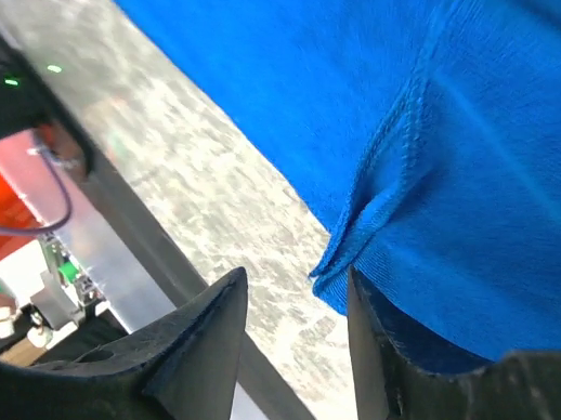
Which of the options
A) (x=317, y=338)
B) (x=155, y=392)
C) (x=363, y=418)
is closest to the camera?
(x=155, y=392)

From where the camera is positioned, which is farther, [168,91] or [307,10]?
[168,91]

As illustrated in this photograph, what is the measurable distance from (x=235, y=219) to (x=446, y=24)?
0.202 meters

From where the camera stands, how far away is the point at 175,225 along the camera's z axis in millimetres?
380

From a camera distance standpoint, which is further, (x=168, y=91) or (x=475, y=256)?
(x=168, y=91)

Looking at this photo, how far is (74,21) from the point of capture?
310mm

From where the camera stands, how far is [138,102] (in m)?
0.306

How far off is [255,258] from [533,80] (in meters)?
0.224

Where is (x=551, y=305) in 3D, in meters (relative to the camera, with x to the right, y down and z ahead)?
(0.093, 0.033, 0.137)

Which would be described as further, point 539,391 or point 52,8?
point 52,8

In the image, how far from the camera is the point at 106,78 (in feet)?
1.056

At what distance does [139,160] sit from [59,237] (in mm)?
570

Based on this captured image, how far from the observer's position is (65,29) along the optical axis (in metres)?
0.328

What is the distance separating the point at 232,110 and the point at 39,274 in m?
1.049

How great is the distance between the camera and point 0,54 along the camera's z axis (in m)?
0.442

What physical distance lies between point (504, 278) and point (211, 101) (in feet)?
0.567

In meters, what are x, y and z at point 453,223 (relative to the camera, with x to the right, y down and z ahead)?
(0.062, 0.005, 0.148)

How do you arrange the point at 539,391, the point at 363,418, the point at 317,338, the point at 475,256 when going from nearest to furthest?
the point at 539,391, the point at 363,418, the point at 475,256, the point at 317,338

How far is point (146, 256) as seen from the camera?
0.475 meters

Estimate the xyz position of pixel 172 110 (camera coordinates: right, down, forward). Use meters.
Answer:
(-0.068, -0.063, 0.277)

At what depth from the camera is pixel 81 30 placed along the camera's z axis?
1.016 ft

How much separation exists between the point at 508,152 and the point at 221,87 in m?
0.143

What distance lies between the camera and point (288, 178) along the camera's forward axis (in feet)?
0.706
